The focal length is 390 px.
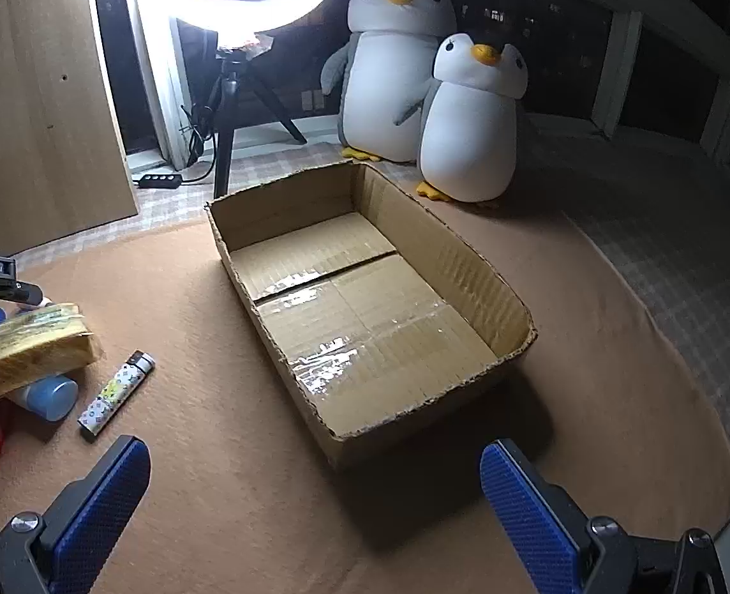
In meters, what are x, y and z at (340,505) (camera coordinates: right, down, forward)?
(-0.013, 0.134, 0.230)

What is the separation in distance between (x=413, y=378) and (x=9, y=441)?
0.36m

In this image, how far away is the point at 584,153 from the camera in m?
0.66

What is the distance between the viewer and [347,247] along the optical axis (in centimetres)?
38.9

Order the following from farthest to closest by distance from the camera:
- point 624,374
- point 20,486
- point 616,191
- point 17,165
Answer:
point 616,191, point 17,165, point 624,374, point 20,486

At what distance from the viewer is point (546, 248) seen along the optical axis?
1.390 ft

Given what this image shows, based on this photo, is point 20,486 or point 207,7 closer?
point 20,486

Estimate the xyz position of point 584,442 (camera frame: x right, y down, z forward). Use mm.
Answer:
(179, 110, 265)

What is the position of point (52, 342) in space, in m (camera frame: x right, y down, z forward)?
(-0.245, 0.032, 0.238)

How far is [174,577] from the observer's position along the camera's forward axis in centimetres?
18.2

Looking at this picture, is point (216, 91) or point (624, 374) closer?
point (624, 374)

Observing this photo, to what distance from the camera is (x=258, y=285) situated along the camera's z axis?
13.78 inches

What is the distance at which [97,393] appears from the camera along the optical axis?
26.7 centimetres

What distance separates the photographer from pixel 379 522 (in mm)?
223

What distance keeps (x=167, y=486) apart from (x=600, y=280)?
46.7 centimetres

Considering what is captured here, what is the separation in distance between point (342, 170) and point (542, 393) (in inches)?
11.32

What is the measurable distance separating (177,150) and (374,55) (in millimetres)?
308

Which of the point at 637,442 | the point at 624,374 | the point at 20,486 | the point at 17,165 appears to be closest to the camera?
the point at 20,486

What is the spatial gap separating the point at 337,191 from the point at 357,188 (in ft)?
0.07

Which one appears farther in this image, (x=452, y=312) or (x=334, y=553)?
(x=452, y=312)

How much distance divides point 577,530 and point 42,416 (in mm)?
344

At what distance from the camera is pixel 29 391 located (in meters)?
0.23

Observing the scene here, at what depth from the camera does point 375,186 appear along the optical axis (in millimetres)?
393
